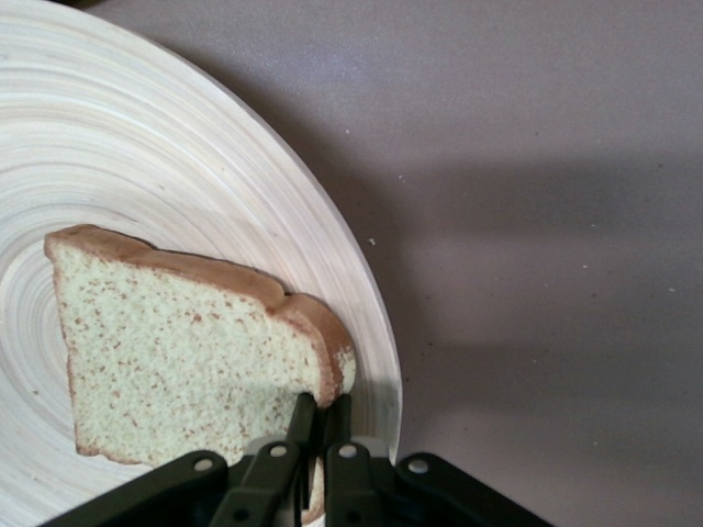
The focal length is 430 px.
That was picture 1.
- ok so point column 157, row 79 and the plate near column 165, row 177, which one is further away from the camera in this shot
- the plate near column 165, row 177
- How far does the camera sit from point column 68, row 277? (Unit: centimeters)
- 16.6 cm
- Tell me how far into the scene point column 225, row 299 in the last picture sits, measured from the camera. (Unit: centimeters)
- 15.0 cm
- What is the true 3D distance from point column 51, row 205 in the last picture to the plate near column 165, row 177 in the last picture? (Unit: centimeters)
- 6.5 cm
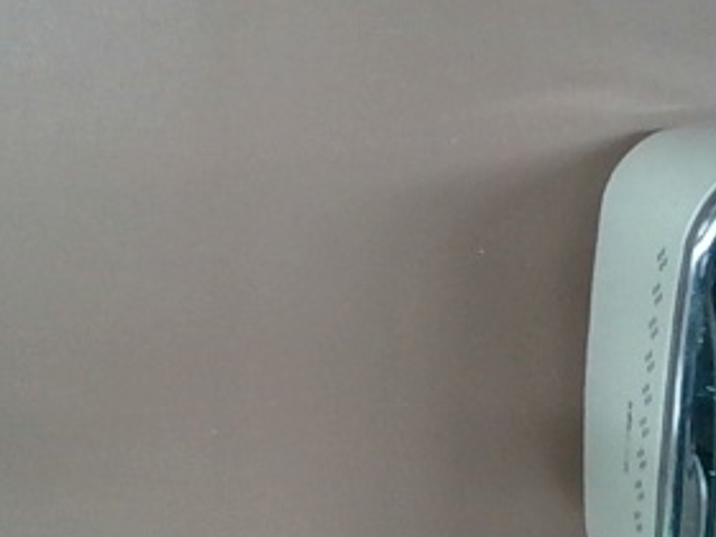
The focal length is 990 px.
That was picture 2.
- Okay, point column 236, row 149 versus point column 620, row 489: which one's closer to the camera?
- point column 620, row 489
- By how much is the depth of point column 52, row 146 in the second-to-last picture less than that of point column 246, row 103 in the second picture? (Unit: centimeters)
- 33.7 cm
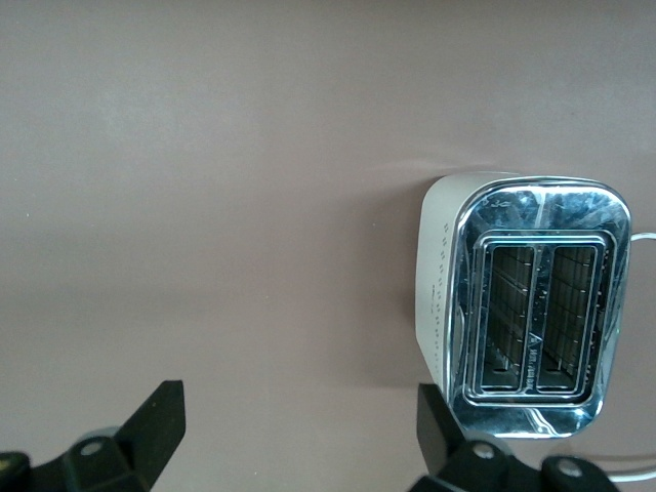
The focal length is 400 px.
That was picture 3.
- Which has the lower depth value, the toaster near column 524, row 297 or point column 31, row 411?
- the toaster near column 524, row 297
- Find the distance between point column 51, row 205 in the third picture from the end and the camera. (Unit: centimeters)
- 18.7 cm
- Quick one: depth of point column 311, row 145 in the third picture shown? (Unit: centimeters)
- 49.7 cm
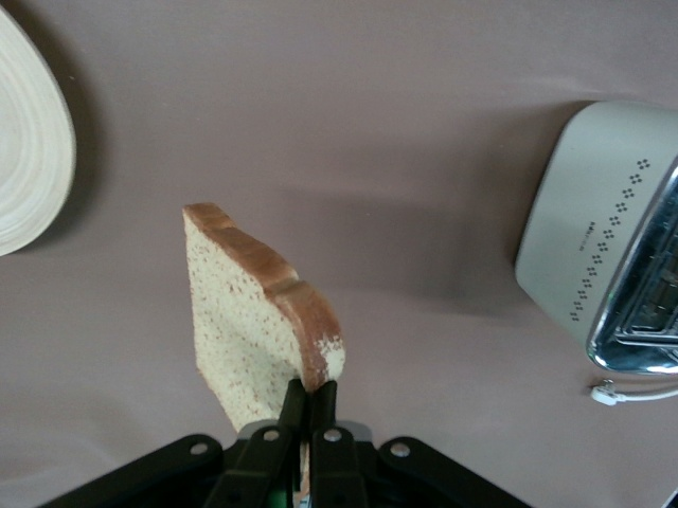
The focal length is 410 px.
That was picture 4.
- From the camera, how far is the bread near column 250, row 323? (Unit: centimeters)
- 16.4 cm
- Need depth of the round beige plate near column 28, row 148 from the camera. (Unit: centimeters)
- 40.6 cm
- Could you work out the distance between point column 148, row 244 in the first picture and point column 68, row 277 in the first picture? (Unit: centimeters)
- 3.3 cm
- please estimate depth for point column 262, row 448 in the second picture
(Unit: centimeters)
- 54.0 cm
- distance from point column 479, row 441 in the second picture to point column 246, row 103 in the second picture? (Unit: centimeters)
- 21.7 cm
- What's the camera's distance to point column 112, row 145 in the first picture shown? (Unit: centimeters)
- 16.5 cm
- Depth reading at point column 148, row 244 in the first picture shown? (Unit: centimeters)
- 18.6 cm
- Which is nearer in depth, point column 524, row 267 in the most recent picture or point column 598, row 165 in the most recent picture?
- point column 598, row 165 in the most recent picture
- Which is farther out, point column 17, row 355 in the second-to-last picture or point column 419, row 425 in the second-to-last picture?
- point column 17, row 355 in the second-to-last picture
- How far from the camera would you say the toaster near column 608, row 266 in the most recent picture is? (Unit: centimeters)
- 37.7 cm
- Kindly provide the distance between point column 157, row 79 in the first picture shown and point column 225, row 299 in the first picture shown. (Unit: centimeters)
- 7.7 cm
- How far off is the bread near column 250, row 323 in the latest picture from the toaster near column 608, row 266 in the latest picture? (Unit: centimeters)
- 35.5 cm
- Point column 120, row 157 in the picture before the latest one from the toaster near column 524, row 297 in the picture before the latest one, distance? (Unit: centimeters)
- 49.7 cm
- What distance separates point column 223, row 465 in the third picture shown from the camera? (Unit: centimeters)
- 60.2 cm
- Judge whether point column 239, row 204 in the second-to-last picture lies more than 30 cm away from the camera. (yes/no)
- yes
